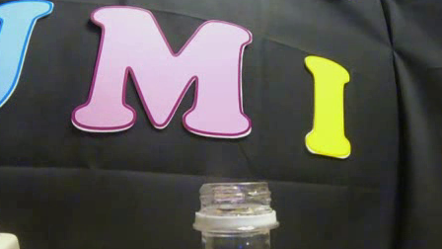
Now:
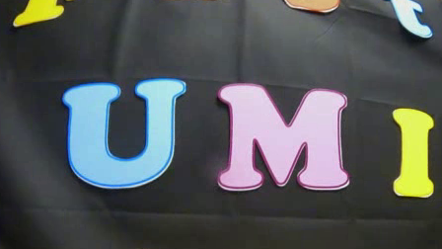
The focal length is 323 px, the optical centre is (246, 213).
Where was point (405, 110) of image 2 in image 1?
[319, 59]
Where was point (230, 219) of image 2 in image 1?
[88, 175]
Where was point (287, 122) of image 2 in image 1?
[175, 51]
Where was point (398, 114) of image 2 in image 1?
[310, 61]
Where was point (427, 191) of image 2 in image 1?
[344, 151]
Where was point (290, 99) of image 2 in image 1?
[182, 28]
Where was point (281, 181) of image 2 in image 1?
[160, 122]
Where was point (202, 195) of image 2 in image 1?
[54, 141]
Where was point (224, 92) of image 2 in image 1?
[99, 13]
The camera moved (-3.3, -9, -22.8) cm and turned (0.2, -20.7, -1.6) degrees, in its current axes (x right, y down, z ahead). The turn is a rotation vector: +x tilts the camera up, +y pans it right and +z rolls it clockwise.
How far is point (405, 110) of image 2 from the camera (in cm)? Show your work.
In image 1: (319, 59)
Lens distortion: too large to triangulate
Estimated depth ≈ 86.2 cm
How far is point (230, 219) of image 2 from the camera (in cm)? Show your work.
In image 1: (88, 175)
Lens distortion: too large to triangulate
Estimated depth ≈ 75.5 cm
